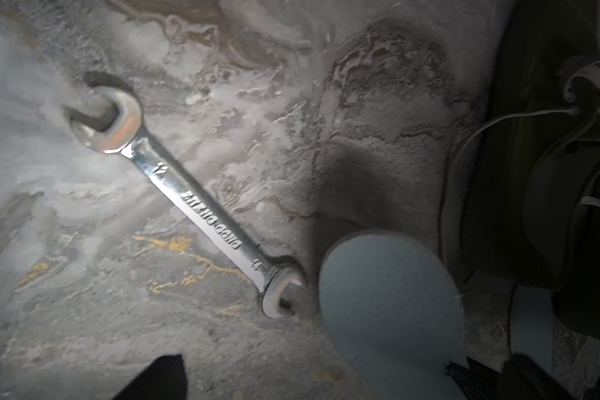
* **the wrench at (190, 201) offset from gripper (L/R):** 7.5 centimetres to the left
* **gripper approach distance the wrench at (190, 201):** 9.1 centimetres
